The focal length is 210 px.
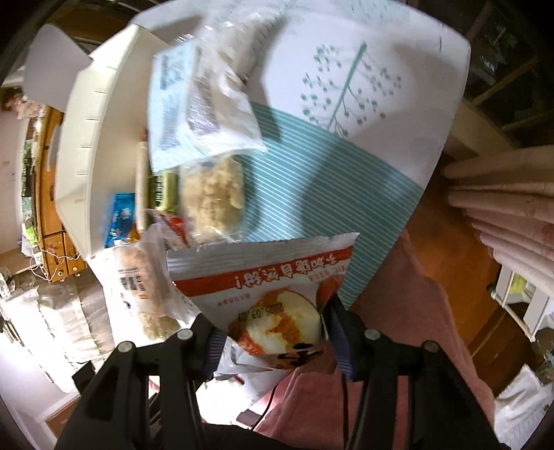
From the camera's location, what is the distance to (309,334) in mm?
90

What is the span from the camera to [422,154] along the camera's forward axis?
137mm

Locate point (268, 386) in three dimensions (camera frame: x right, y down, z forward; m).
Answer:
(-0.013, 0.212, 0.253)

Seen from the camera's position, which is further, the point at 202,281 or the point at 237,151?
the point at 237,151

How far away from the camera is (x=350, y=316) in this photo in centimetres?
8.9

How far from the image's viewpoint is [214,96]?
13.4cm

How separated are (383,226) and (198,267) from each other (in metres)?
0.148

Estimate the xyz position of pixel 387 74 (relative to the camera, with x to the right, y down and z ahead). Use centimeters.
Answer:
(9.7, -14.5, 12.7)

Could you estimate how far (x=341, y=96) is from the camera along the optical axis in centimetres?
14.8

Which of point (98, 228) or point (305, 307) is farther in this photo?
point (98, 228)

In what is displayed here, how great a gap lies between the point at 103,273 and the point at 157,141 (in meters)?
0.383

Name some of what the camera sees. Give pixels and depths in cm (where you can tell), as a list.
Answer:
- floss cake bag [215, 194]: 17.2 cm
- pale blue packet [201, 111]: 13.8 cm
- bun [277, 294]: 8.7 cm
- white bin [100, 145]

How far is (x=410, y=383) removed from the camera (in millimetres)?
59

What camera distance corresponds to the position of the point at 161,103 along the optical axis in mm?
156

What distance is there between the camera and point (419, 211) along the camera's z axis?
2.145 ft

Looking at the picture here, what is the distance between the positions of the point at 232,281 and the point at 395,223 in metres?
0.143

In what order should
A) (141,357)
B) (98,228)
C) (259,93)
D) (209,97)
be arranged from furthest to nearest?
1. (98,228)
2. (259,93)
3. (209,97)
4. (141,357)
